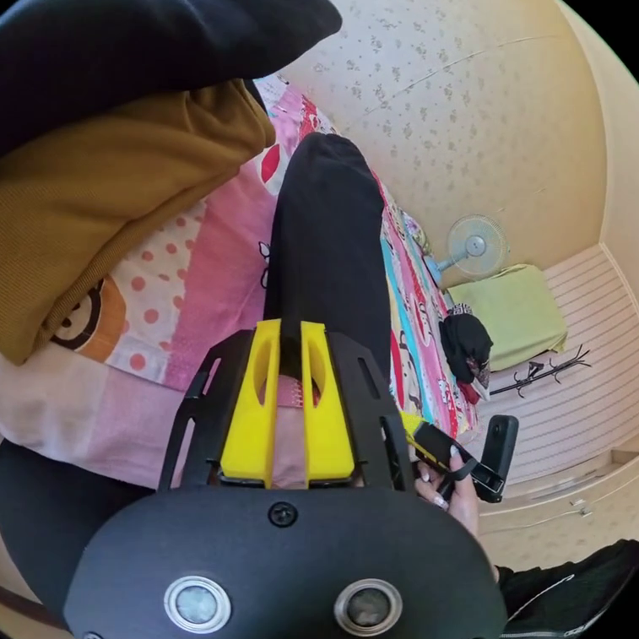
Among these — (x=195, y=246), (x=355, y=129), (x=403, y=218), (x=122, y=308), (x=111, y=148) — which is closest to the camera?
(x=111, y=148)

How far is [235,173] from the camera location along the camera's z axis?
9.60 inches

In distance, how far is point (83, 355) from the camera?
0.11 m

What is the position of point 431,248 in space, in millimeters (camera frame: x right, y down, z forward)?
(1205, -753, 2378)

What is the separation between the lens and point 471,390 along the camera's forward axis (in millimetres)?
1422

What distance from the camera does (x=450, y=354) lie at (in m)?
1.26

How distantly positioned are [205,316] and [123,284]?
3.22 inches

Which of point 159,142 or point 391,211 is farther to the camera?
point 391,211

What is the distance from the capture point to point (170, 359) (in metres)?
0.17

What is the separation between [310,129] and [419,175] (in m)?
1.28

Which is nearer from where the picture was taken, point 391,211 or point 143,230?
point 143,230

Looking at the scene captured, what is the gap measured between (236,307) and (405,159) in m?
2.02

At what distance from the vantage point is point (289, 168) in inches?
20.05

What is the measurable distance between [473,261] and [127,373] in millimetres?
2380

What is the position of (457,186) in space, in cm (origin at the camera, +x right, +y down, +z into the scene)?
(125.2, -117.7, 179.1)

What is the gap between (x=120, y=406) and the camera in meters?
0.12

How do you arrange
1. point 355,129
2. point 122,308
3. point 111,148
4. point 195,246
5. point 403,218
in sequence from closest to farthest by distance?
point 111,148
point 122,308
point 195,246
point 355,129
point 403,218

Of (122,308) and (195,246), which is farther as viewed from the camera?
(195,246)

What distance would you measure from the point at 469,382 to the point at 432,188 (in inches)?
63.08

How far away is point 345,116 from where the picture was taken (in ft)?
4.41

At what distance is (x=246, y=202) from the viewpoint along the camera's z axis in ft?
1.11

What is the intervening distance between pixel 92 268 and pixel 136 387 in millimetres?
91

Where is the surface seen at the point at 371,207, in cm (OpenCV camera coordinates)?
(16.8, -34.7, 69.9)
